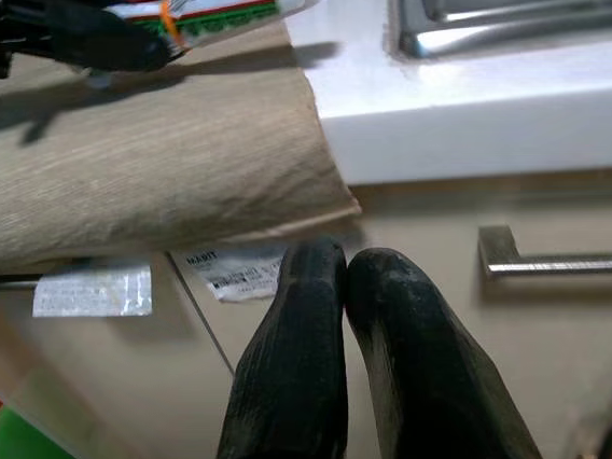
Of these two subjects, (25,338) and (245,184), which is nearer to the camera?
(245,184)

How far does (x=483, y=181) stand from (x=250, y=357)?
0.168m

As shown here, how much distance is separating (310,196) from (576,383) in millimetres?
234

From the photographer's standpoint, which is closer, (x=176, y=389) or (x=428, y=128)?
(x=428, y=128)

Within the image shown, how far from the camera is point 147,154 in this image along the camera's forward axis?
0.701 feet

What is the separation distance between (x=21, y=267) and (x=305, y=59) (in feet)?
0.661

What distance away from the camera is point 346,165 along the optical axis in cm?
20.1

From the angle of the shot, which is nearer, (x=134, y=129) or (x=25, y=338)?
(x=134, y=129)

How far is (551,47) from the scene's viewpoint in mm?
195

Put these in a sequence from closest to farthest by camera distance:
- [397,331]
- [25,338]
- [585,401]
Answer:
[397,331]
[585,401]
[25,338]

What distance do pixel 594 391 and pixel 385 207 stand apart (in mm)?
213

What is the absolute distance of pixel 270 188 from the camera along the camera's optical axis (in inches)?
8.12

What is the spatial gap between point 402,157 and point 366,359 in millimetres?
129

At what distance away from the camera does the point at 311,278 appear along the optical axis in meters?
0.079

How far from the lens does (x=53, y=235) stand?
21.3 centimetres

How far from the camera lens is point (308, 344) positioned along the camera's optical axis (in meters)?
0.063

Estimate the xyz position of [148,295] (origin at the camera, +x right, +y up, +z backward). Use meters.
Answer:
(-0.096, -0.040, -0.266)

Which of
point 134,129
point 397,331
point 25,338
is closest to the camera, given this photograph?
point 397,331

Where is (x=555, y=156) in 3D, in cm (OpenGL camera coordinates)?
(10.4, 3.0, -17.9)

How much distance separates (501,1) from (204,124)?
16.3 cm

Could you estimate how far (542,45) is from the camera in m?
0.197

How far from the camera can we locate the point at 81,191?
0.212 metres

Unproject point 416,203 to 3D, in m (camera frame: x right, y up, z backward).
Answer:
(0.055, 0.013, -0.217)
